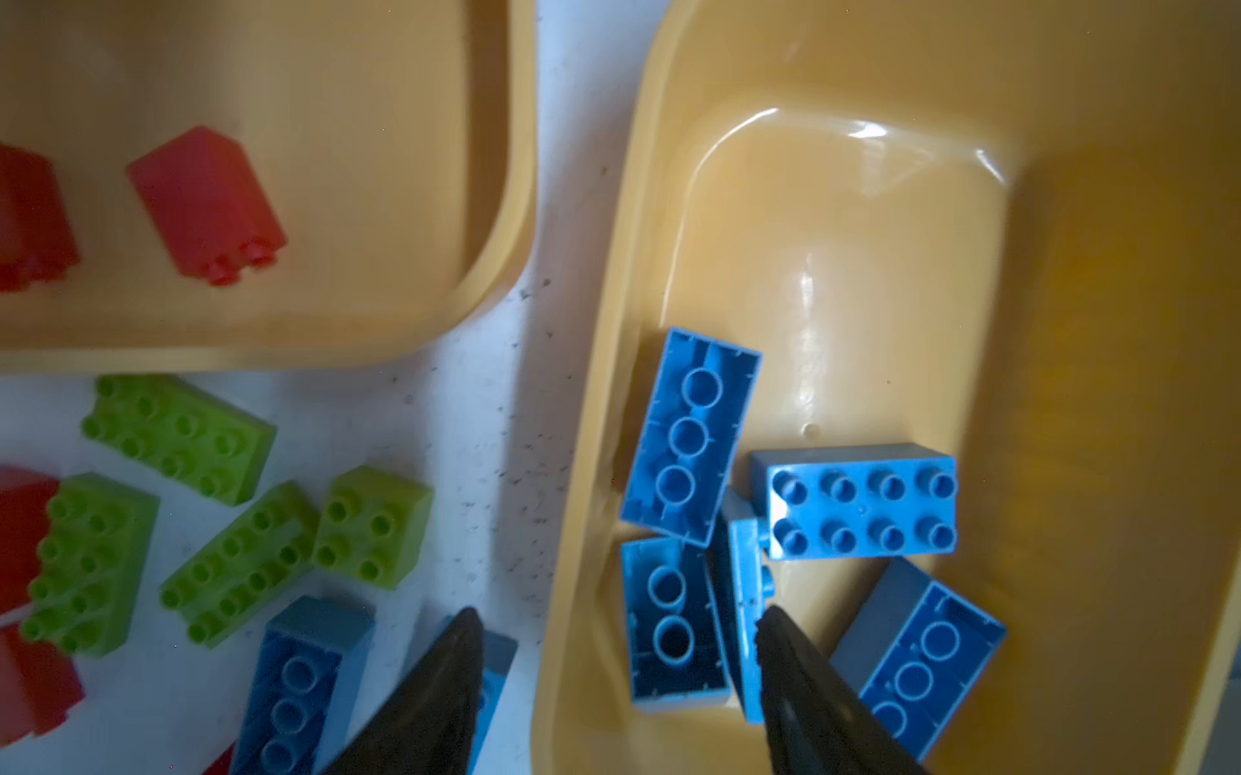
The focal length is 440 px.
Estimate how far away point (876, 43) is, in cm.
12.9
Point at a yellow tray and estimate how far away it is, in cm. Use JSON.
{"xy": [372, 101], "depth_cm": 16.3}
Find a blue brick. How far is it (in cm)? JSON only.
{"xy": [704, 380], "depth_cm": 14.6}
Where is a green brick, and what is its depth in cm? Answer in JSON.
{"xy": [174, 429], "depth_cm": 16.4}
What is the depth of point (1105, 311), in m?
0.14
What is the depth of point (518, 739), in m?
0.18
